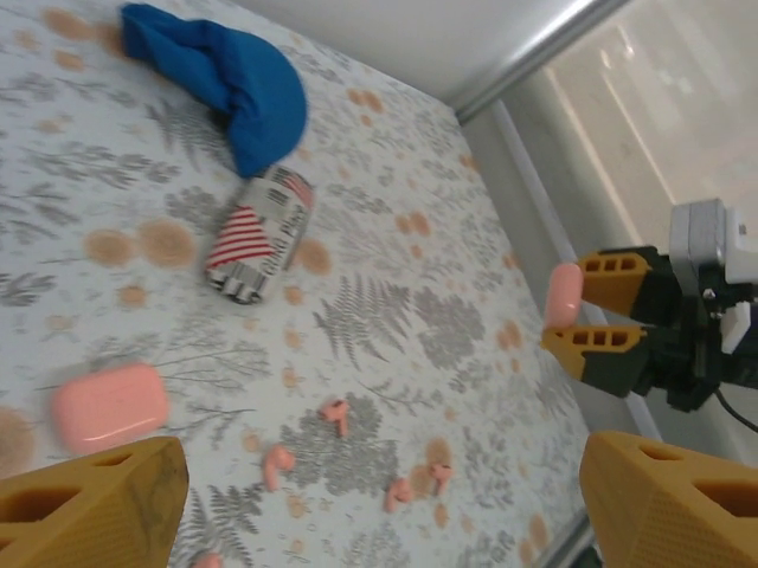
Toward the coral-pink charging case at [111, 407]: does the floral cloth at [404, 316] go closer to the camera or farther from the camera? Closer.
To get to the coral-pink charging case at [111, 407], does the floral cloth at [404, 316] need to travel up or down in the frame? Down.
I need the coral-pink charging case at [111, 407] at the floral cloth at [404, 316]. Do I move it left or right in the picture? Right.
